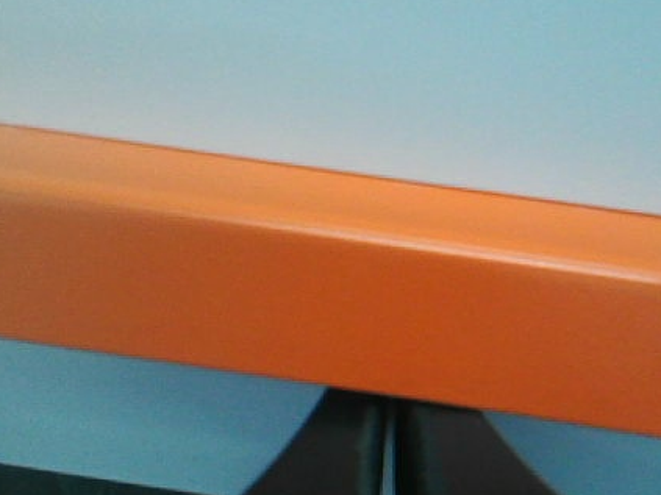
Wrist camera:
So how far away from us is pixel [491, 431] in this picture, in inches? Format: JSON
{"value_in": 3.5}

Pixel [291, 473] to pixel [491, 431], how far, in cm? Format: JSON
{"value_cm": 2.4}

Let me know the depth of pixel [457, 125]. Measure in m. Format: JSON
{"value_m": 0.104}

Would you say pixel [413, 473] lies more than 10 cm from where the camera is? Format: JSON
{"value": false}

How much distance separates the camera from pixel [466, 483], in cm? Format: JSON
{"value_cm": 7.7}

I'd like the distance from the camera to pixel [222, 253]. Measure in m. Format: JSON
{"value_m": 0.097}

